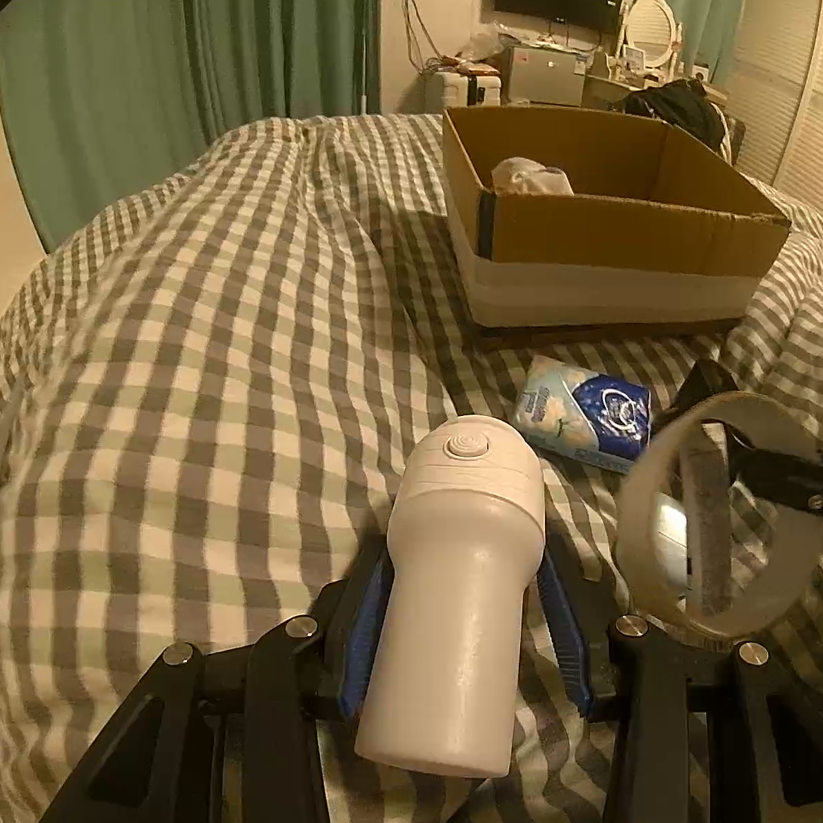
Query: How wide is the white bottle located at (x=457, y=595) from the gripper's point of view? Reply in plain English.
Result: Around 0.030 meters, I'd say.
Query: In the actual world, the box located at (x=612, y=243) is how far from the white bottle located at (x=457, y=595)? Reply in plain English.
Result: Looks like 0.198 meters.
